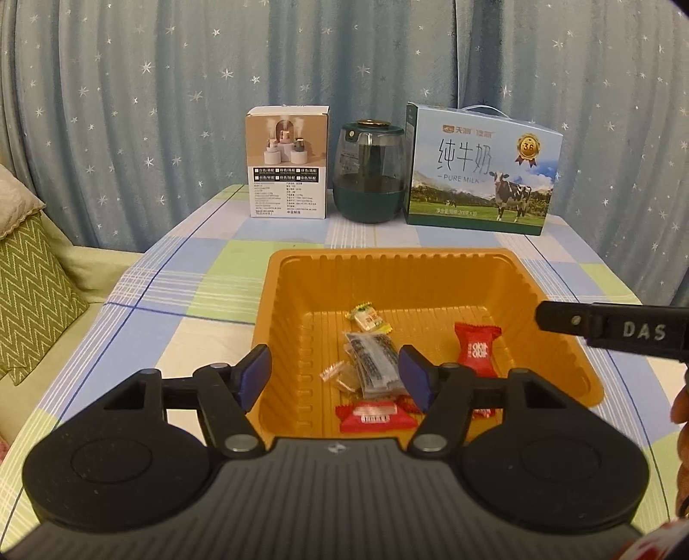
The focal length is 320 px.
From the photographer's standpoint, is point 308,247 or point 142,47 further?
point 142,47

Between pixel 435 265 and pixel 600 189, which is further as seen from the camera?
pixel 600 189

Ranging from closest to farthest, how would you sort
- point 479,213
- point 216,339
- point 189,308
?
point 216,339
point 189,308
point 479,213

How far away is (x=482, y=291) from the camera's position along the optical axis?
34.1 centimetres

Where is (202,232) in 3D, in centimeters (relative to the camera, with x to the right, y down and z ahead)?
(-21.9, -6.5, 49.4)

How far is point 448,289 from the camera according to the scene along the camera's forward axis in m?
0.339

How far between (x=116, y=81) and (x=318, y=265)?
846 mm

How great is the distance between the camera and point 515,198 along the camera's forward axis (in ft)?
1.612

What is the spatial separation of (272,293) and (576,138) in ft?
2.573

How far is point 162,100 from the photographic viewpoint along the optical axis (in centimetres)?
63.5

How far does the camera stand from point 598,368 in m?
0.262

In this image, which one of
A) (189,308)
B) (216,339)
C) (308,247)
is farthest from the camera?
(308,247)

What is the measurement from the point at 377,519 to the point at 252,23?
78.3 centimetres

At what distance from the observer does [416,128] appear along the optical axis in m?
0.452

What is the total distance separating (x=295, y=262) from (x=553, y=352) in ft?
0.869

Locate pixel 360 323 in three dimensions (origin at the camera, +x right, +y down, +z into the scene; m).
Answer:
(0.024, 0.050, 0.316)

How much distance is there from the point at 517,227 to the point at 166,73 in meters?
0.862

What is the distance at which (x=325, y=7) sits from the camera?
508 millimetres

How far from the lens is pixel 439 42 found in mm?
480

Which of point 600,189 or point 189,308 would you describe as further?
point 600,189

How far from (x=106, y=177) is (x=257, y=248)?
0.726 m

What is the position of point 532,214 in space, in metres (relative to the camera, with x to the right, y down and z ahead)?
(0.359, -0.105, 0.502)

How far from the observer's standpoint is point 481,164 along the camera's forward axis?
468 mm
